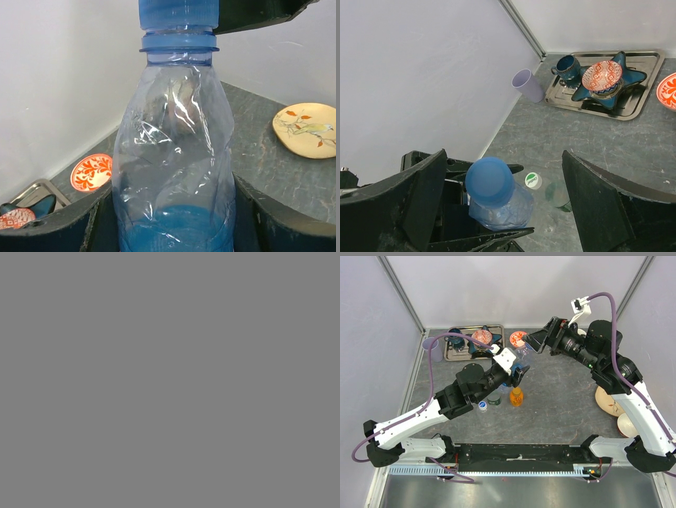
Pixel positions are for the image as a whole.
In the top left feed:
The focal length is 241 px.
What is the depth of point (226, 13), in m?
0.143
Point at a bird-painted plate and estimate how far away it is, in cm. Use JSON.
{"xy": [314, 129], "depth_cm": 64.1}
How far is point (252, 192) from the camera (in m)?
0.111
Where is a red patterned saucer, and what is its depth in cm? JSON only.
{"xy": [91, 172], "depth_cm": 64.4}
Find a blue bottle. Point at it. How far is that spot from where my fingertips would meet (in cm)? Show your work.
Where the fingertips would meet: at (178, 178), depth ≈ 14.9 cm
Blue bottle: at (177, 154), depth ≈ 9.3 cm
Ahead = object depth - fingertip depth = 9.3 - 14.9 = -5.6 cm
Right of the fingertips ≈ 0.0 cm
Down from the fingertips ≈ -1.6 cm
Straight-line distance = √(ahead² + right² + down²) = √((-5.6)² + 0.0² + (-1.6)²) = 5.8 cm
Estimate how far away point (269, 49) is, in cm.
70.7
